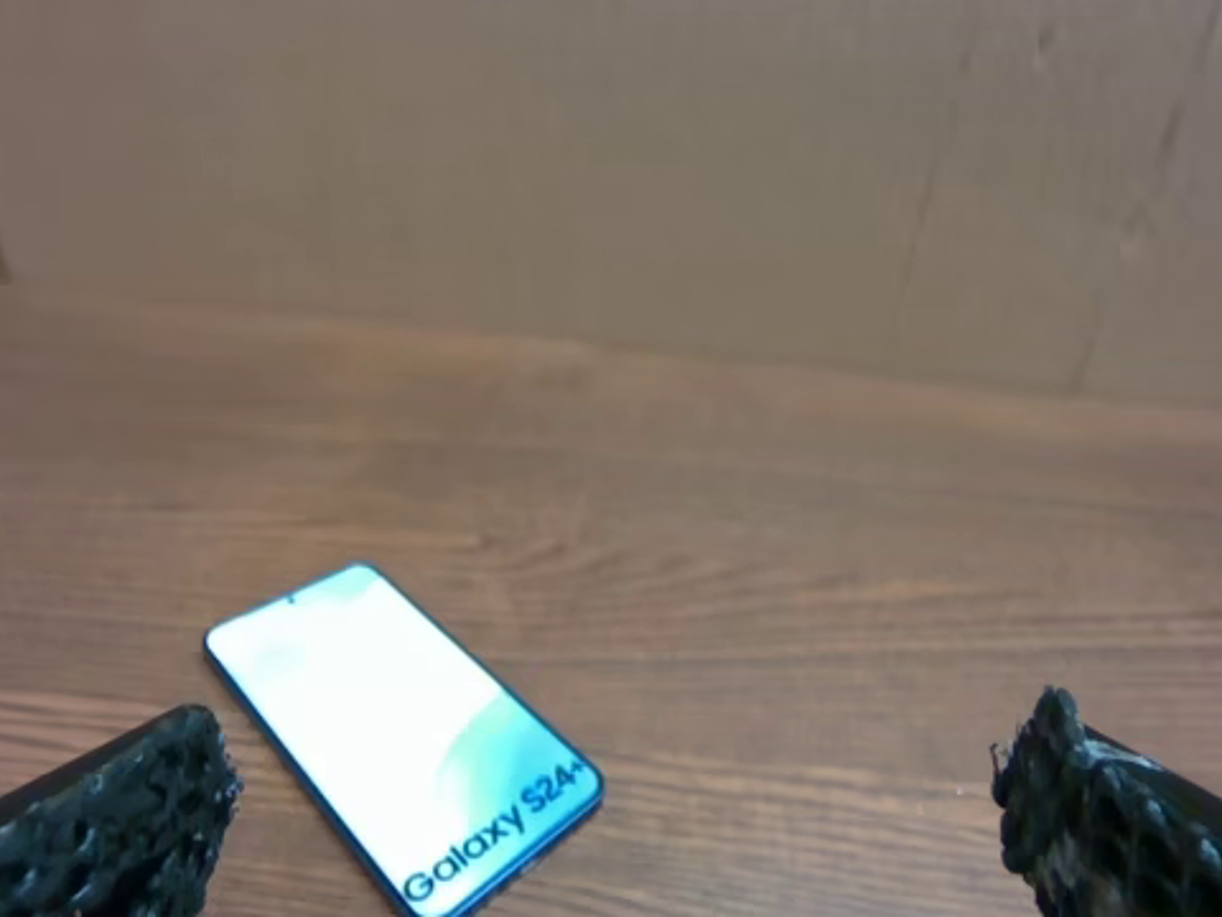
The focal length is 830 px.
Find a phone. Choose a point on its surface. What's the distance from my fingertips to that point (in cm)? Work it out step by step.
Where the fingertips would meet: pixel (626, 752), depth ~ 9.5 cm
Phone: pixel (446, 780), depth ~ 27.2 cm
Ahead = object depth - fingertip depth = 27.2 - 9.5 = 17.7 cm
Right of the fingertips ~ -6.1 cm
Down from the fingertips ~ 7.2 cm
Total distance = sqrt(ahead**2 + right**2 + down**2) = sqrt(17.7**2 + (-6.1)**2 + 7.2**2) = 20.1 cm
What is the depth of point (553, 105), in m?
0.544
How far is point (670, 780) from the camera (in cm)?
29.1
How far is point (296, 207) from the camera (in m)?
0.584
